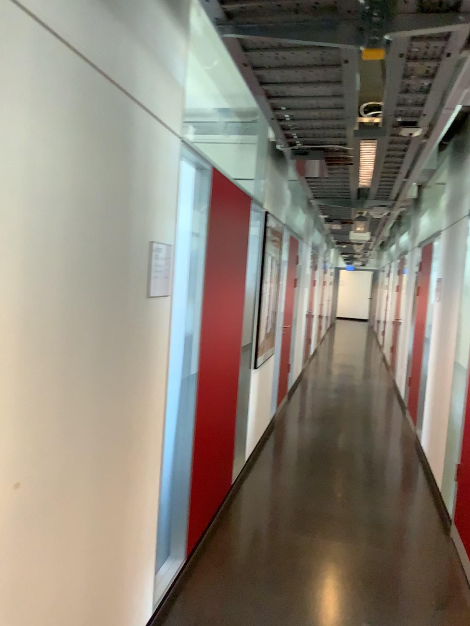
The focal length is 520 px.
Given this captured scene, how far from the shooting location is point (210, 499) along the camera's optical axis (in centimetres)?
316

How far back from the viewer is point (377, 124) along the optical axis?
236 cm

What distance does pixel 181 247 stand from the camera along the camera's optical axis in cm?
243

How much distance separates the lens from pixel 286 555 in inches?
117

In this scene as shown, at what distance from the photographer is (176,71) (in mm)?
2016

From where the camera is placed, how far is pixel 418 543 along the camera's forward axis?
10.7 feet

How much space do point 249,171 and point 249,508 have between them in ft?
8.07

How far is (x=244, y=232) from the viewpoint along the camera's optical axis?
3.47m

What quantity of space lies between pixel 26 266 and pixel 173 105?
3.63 feet

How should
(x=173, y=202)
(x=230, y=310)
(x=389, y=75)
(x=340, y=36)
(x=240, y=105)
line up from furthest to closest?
1. (x=240, y=105)
2. (x=230, y=310)
3. (x=173, y=202)
4. (x=389, y=75)
5. (x=340, y=36)

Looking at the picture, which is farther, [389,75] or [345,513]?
[345,513]

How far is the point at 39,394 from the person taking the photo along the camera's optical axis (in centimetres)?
131

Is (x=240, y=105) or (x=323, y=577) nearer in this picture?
(x=323, y=577)

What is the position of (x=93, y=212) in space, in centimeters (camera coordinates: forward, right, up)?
(150, -41, 27)

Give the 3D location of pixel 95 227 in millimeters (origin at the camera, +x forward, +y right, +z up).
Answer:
(1519, -404, 229)

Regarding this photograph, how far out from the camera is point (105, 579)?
1.79 metres

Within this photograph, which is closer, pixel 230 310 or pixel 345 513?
pixel 230 310

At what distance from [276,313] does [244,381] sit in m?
1.16

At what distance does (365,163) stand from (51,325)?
7.81 ft

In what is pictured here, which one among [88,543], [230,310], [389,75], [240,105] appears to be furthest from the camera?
[240,105]

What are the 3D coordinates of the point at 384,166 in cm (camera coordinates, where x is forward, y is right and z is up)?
(324, 93, 87)

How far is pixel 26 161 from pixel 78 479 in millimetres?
915

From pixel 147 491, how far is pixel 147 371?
1.62 ft
